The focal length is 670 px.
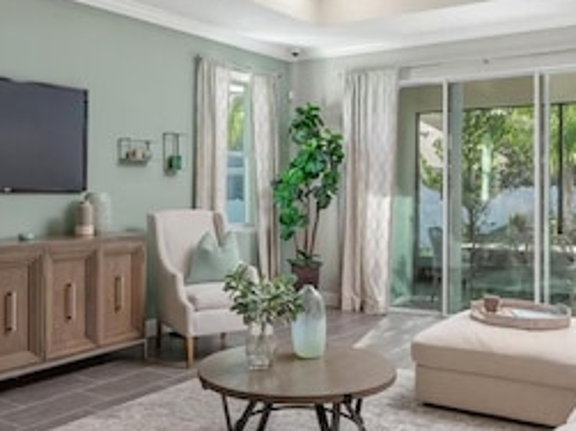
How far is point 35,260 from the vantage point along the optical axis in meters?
4.22

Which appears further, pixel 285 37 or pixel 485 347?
pixel 285 37

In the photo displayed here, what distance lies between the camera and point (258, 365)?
317 centimetres

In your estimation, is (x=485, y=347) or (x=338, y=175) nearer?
(x=485, y=347)

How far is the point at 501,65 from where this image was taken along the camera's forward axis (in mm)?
6210

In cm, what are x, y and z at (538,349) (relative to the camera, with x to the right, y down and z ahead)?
(131, 70, 360)

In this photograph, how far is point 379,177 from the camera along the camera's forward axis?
6796 mm

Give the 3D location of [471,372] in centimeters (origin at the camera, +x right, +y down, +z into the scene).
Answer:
(101, 86, 377)

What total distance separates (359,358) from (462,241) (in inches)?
141

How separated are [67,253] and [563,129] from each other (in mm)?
4298

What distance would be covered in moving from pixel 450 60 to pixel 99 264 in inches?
151

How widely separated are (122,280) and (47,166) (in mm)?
984

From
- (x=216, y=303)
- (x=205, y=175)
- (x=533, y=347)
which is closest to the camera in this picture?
(x=533, y=347)

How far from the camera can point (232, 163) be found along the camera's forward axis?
668 centimetres

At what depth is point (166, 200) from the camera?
19.1 feet

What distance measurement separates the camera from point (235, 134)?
669 cm

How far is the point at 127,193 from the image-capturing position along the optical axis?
215 inches

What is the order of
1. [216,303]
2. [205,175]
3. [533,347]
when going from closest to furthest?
[533,347], [216,303], [205,175]

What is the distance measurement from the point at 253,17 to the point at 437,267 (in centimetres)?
304

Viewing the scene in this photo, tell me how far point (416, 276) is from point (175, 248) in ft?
8.95

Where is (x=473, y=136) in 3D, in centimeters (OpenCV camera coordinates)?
(177, -77, 649)

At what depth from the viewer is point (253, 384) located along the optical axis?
292cm

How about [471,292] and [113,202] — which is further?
[471,292]
